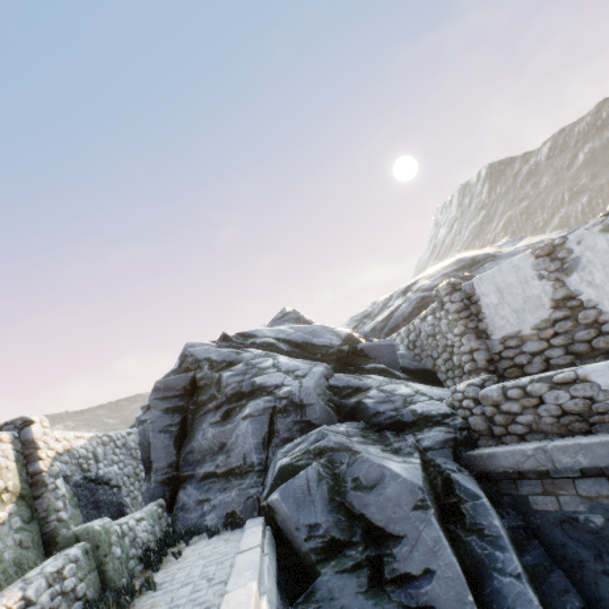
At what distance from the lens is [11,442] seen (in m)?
6.26

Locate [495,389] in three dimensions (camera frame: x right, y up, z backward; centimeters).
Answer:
(331, -154, -751)

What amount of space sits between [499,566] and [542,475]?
62.6 inches

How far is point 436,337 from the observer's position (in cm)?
1008

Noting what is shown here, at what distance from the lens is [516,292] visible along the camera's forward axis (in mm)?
7952

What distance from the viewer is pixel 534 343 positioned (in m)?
7.80

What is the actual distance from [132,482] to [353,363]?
6.66 m

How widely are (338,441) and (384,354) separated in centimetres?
371

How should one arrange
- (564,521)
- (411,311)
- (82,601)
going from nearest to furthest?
(82,601), (564,521), (411,311)

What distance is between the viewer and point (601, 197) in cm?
8493

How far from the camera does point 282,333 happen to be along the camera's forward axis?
39.3ft

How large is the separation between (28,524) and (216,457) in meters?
4.08

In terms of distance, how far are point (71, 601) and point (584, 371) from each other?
304 inches

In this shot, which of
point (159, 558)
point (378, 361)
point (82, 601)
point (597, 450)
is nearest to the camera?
point (82, 601)

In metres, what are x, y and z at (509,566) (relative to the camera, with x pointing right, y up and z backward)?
(3.02, -3.90, -6.14)

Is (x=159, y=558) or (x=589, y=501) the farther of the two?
(x=159, y=558)

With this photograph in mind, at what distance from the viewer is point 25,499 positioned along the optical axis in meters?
6.09

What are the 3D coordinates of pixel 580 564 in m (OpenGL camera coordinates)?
(4.10, -3.92, -6.28)

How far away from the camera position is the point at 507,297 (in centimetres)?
810

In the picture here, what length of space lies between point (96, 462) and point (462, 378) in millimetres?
8445

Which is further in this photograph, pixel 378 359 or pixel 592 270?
pixel 378 359

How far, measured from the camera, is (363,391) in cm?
950

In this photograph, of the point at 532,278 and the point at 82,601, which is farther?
the point at 532,278
